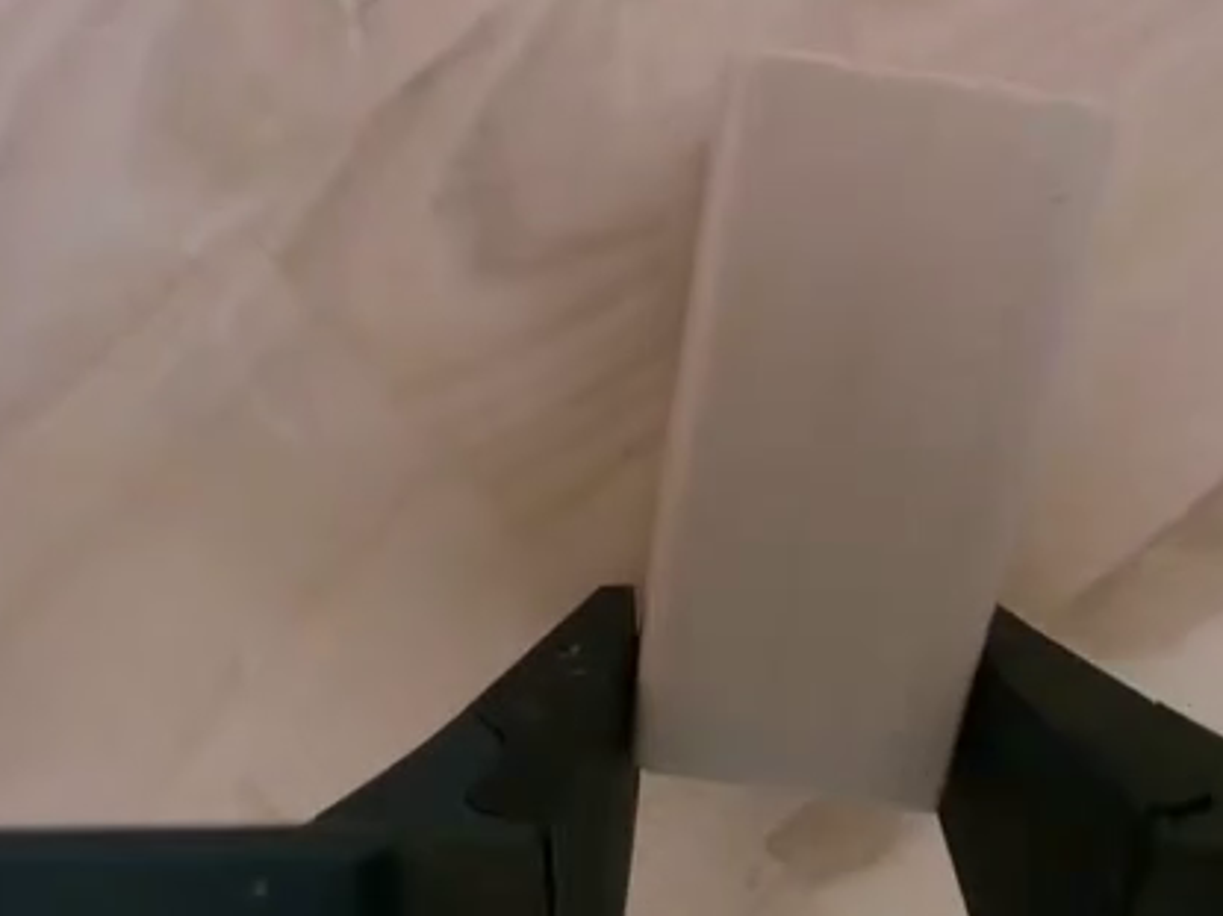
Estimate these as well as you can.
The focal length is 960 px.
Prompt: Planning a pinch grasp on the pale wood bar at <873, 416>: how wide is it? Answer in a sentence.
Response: To fit around the pale wood bar at <873, 416>, the fingers should spread 3.1 centimetres.

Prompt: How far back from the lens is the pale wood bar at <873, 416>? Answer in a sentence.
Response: The pale wood bar at <873, 416> sits 8.2 centimetres from the camera.

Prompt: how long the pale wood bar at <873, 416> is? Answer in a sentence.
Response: Measured along its longest side, the pale wood bar at <873, 416> is about 6.3 centimetres.

